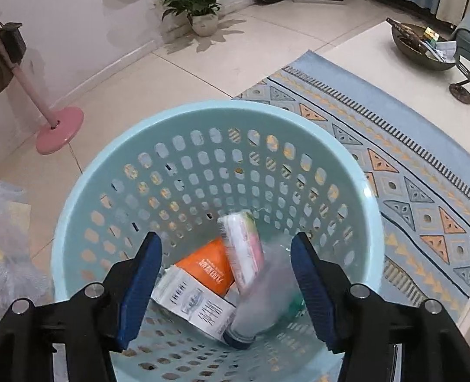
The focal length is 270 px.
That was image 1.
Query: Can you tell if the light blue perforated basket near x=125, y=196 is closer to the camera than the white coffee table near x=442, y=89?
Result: yes
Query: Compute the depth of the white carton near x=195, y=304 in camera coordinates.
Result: 0.31 metres
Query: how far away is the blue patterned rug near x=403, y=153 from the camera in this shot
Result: 0.48 metres
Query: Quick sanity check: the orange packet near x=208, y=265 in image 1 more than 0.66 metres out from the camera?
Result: no
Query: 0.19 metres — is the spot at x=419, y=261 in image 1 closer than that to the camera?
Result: no
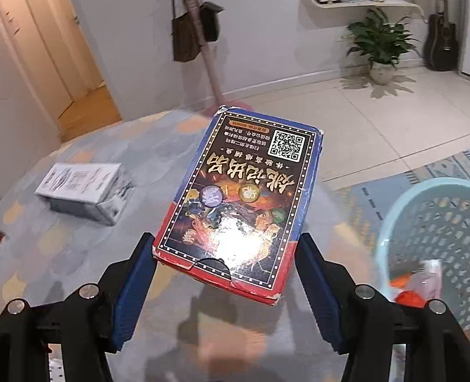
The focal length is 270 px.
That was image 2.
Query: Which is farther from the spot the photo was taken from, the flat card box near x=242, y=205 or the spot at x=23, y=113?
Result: the spot at x=23, y=113
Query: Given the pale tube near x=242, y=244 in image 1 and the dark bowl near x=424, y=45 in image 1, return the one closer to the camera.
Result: the pale tube
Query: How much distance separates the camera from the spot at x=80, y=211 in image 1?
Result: 0.22 metres
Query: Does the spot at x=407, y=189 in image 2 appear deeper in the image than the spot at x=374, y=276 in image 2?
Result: yes
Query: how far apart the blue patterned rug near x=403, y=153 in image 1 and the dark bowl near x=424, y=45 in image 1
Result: 0.45 metres
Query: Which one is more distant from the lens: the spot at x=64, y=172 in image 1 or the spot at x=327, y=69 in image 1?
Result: the spot at x=64, y=172 in image 1
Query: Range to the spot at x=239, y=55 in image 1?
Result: 1.42 metres
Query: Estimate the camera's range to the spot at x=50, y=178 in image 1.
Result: 1.13 metres
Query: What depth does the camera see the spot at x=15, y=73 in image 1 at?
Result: 0.90 metres
